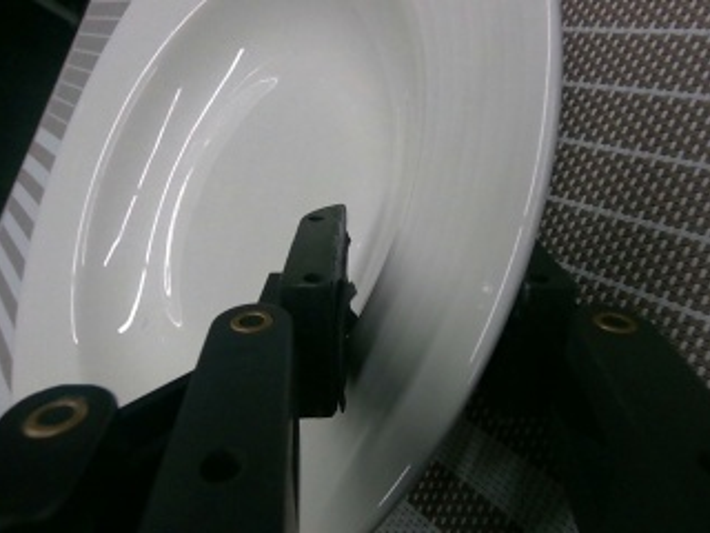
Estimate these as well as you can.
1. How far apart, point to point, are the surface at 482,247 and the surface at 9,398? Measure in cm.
My estimate is 32.2 cm.
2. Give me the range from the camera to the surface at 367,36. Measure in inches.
Looks like 5.2 in.
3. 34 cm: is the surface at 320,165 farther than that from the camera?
no
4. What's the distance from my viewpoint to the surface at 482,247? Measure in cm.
It's roughly 7.2 cm from the lens.
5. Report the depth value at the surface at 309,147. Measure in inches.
Looks like 5.8 in.
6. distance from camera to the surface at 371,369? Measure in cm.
Roughly 8.2 cm from the viewpoint.
